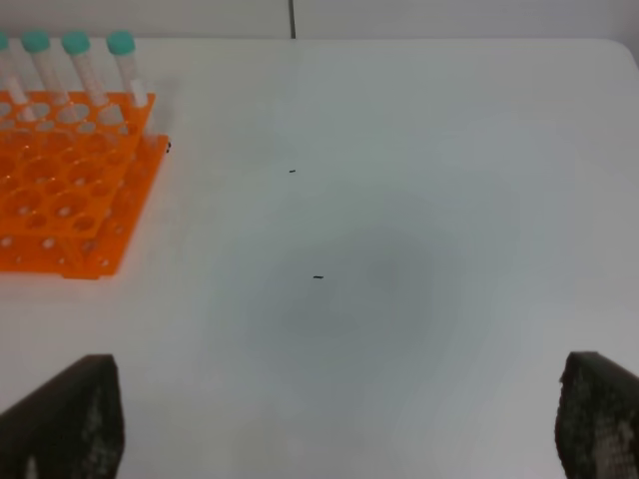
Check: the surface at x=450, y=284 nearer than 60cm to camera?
yes
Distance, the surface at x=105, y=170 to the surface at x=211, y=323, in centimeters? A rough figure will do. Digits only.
16
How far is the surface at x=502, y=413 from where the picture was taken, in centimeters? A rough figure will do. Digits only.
39
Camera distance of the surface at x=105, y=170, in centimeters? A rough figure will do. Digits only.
49
